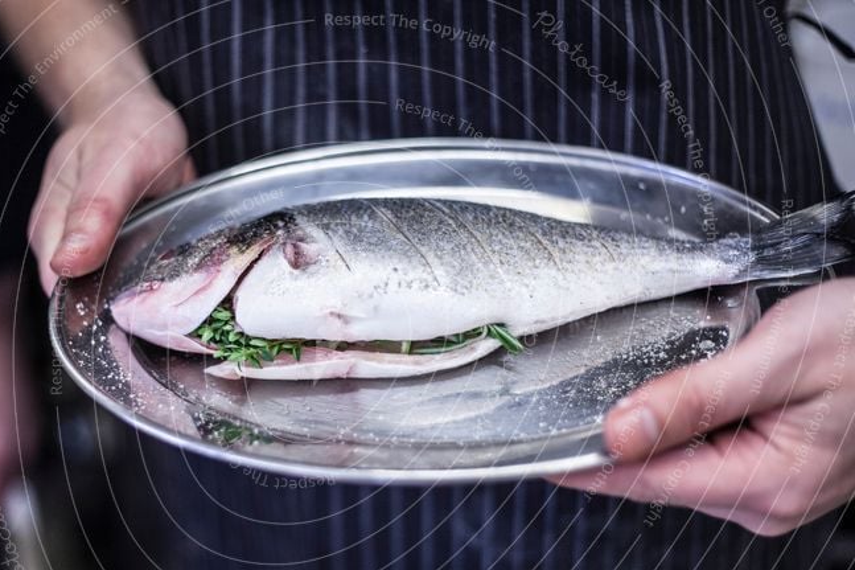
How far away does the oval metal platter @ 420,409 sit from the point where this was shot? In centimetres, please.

Roughly 56.1 centimetres.

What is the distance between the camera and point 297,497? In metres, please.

Roughly 0.603 metres.

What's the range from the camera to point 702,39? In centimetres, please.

Roughly 59.5 centimetres.

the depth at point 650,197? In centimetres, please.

Roughly 60.6 centimetres.

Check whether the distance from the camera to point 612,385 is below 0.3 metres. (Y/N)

N.

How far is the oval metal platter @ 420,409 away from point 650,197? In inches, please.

Roughly 5.7 inches.

